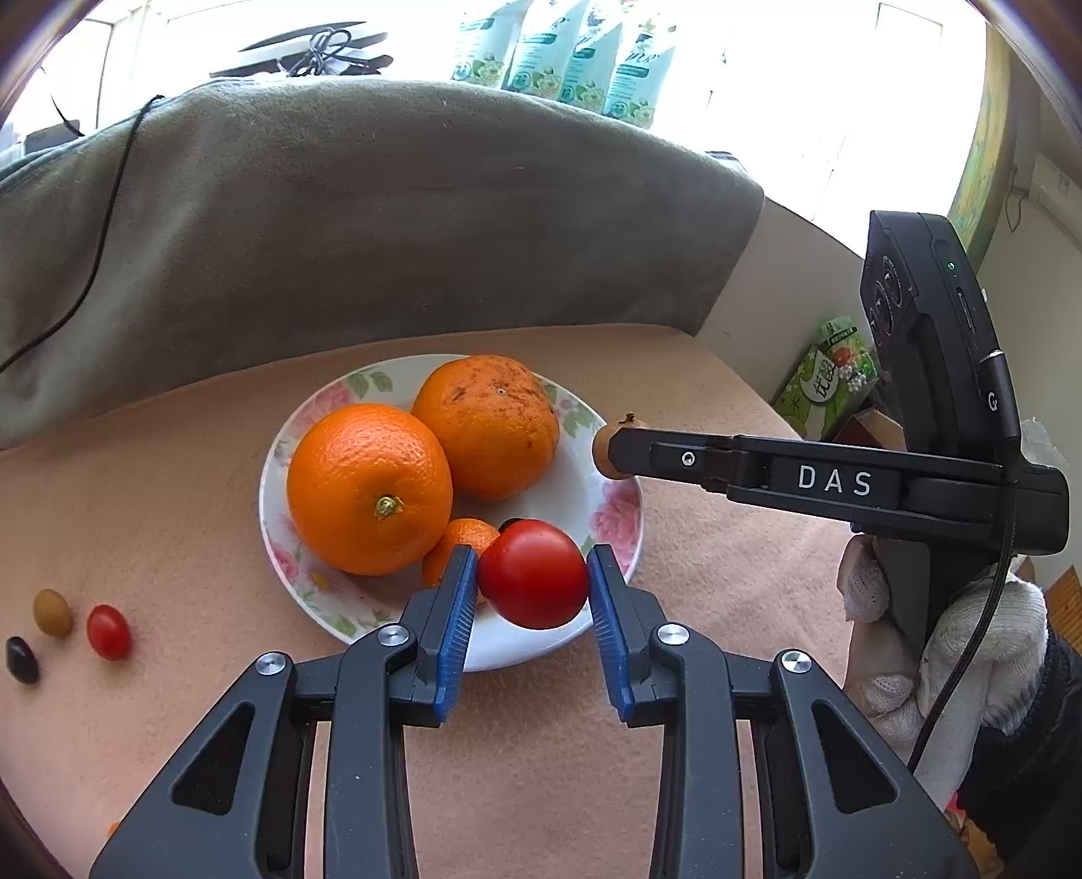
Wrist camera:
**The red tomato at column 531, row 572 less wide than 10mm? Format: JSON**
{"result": false}

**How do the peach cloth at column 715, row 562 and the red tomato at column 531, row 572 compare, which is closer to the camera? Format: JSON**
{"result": "red tomato"}

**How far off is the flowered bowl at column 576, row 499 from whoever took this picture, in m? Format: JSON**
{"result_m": 0.209}

